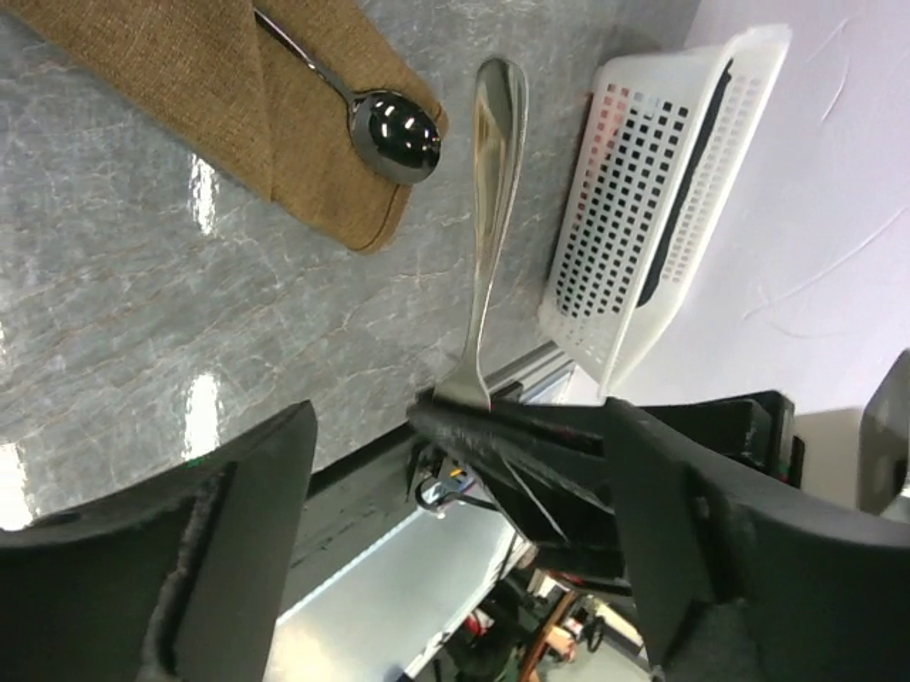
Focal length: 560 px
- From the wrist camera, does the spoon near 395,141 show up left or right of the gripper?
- Left
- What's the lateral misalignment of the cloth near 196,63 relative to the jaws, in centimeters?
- Left: 8.5 centimeters
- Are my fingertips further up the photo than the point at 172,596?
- Yes
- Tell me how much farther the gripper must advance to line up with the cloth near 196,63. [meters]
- About 0.103 meters
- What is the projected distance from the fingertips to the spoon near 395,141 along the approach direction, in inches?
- About 6.3 inches
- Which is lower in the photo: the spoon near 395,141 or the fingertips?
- The fingertips
